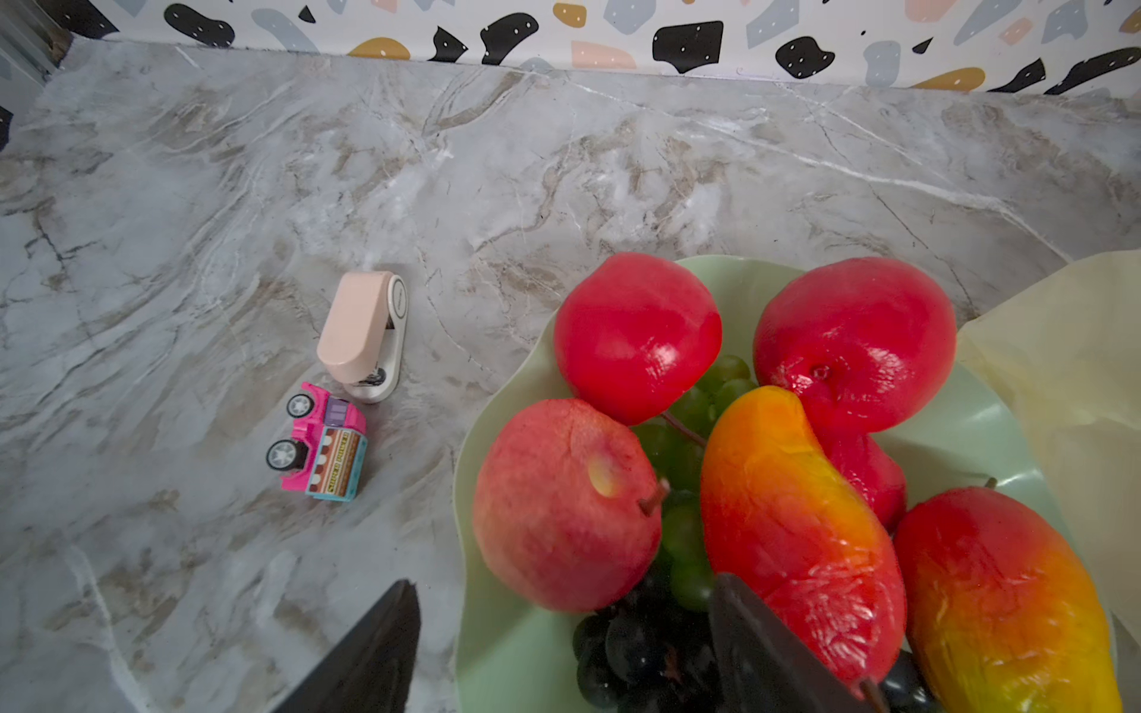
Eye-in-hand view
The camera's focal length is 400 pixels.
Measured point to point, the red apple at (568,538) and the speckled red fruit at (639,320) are 2.5 inches apart.
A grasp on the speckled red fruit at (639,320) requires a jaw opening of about 2.2 inches.
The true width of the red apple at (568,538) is 2.3 inches.
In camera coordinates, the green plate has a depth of 6.4 inches.
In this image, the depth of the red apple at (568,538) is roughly 4.4 inches.
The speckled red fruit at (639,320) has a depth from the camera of 4.9 inches.
